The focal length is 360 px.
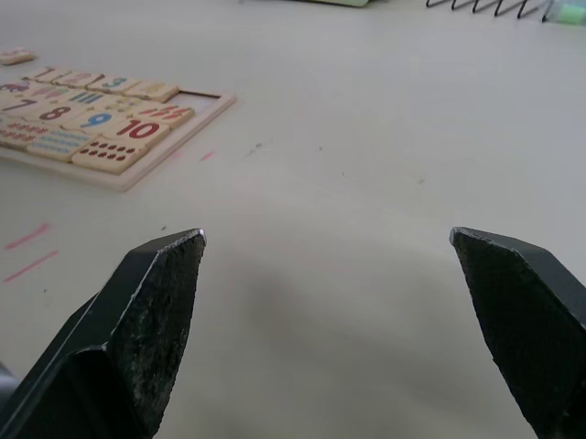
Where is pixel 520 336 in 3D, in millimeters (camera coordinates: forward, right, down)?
(71, 46, 24)

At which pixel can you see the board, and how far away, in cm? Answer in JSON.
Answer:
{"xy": [101, 119], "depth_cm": 24.3}

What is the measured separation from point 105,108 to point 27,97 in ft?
0.241

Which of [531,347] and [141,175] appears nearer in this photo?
[531,347]

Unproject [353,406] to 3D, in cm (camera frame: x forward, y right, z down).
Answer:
(10.0, 1.7, 5.4)

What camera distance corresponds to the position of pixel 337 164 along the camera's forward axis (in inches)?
8.08

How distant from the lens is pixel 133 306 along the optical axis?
6.2 cm

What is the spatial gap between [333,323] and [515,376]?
6.1cm

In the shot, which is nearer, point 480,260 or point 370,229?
point 480,260

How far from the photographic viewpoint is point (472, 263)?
0.090 meters

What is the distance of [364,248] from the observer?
0.153m

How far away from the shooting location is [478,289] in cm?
8.8

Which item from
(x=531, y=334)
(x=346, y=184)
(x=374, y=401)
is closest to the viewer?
(x=531, y=334)

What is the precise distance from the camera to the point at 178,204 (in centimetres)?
18.3

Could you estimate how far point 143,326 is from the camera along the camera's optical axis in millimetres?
64

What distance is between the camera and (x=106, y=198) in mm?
188

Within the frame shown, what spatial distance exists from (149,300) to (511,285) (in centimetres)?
7.3

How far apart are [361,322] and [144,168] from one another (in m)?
0.149
